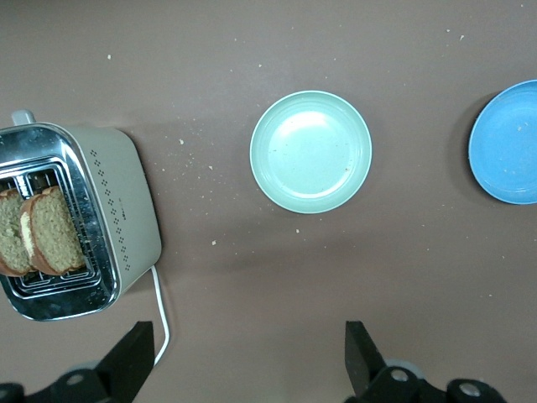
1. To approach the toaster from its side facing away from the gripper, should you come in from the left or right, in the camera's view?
Left.
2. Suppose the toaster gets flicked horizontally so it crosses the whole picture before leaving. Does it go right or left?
Right.
